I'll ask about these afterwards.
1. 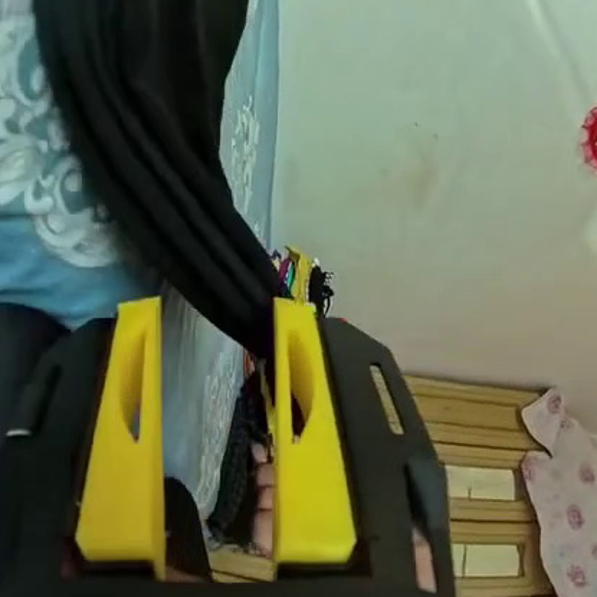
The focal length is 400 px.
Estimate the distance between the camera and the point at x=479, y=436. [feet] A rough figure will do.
11ft
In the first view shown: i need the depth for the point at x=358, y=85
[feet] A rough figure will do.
6ft
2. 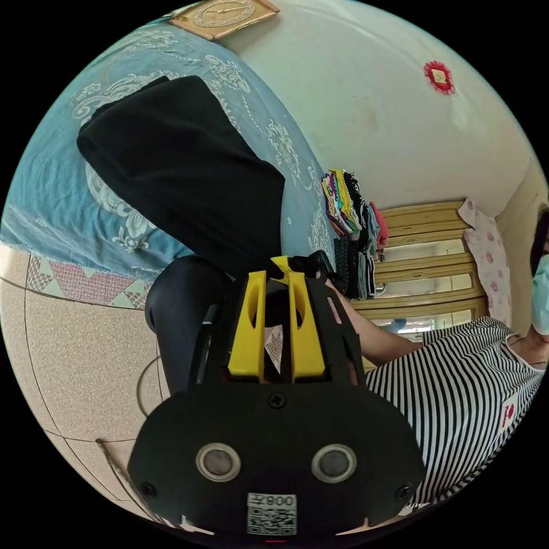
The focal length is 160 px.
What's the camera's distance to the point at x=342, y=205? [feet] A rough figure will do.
5ft
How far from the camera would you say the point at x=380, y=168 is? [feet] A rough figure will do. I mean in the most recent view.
5ft
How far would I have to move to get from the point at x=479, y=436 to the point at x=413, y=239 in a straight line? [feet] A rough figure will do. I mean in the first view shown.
6ft
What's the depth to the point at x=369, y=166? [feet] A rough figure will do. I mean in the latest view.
6ft
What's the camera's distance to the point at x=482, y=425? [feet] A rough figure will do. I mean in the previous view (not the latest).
11ft
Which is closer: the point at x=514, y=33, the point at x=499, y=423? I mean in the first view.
the point at x=514, y=33
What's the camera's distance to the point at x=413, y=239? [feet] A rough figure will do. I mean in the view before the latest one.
8ft
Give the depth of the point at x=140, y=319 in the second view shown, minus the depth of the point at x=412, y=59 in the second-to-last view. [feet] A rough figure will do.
-2ft
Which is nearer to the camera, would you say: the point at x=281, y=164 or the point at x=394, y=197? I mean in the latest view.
the point at x=281, y=164
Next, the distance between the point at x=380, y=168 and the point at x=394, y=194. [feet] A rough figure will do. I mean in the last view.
2ft
